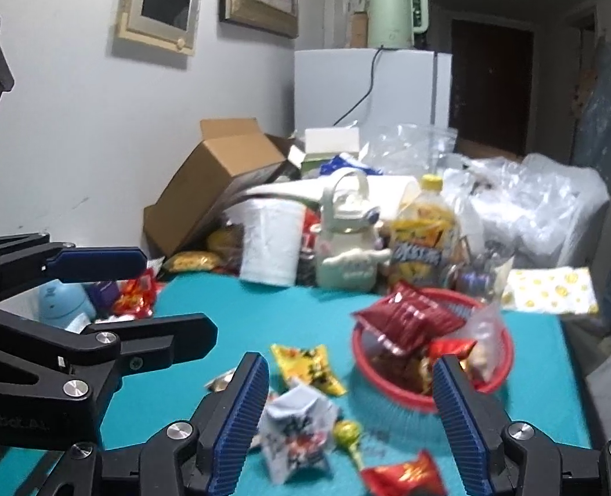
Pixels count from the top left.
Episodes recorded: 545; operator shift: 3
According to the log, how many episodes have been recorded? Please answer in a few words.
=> 545 episodes
How far is the point at (151, 10) from me, looking through this camera?
=> Close to 20.9 inches.
distance from camera to the small red packet at (405, 480)?
=> Maybe 9.3 inches.
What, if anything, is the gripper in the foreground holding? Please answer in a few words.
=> Nothing; it is empty.
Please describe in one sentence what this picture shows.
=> Black robotic gripper parts extend over a cluttered table with a teal covering, on which there are wrapped snacks, a basket, bottles, a cardboard box and plastic bags.
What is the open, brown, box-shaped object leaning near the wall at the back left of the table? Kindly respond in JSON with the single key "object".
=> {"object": "cardboard box"}
